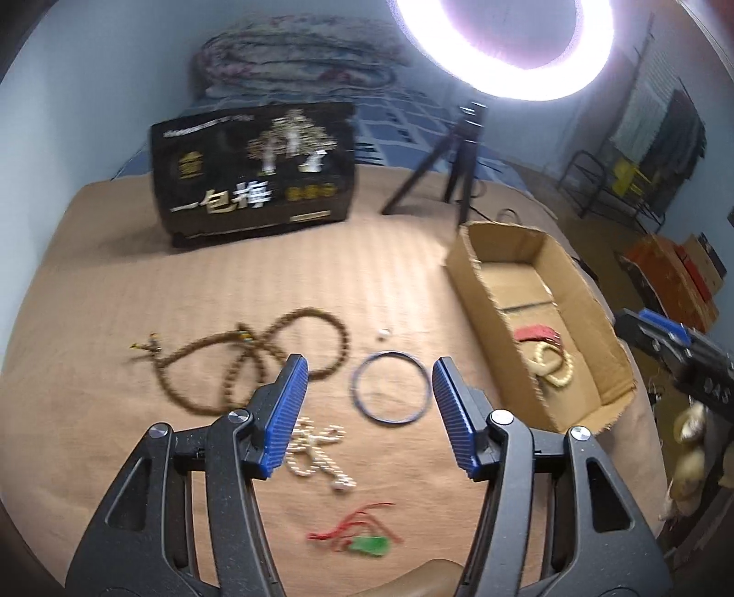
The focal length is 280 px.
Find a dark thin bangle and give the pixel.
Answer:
(390, 388)

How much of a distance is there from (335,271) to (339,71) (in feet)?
2.894

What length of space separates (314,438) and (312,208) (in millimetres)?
251

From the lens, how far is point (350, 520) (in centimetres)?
16.2

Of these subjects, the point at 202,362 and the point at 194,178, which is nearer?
the point at 202,362

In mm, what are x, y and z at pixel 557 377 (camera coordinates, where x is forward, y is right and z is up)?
(263, 220, -102)

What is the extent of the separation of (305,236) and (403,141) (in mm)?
456

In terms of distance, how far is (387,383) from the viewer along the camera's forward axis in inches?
9.54

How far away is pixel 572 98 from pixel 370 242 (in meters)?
2.118

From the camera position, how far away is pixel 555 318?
0.325 m

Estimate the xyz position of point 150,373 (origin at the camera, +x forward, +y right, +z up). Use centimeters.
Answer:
(19.6, -20.0, -7.7)

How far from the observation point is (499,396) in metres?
0.246

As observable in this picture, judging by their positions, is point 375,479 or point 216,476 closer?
point 216,476

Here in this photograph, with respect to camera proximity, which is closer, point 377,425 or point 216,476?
point 216,476

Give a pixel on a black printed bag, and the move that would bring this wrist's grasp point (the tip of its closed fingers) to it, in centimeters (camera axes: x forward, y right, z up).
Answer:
(257, 172), offset (14.4, -12.0, 16.3)

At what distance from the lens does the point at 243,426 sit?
0.070m

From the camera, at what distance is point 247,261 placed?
0.982 feet

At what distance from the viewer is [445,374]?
10.4 centimetres

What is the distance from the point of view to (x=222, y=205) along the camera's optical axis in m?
0.272

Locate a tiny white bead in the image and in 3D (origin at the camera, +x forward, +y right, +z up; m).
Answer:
[383,333], at (0.274, 0.016, -0.043)

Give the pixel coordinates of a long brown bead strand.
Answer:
(248,358)
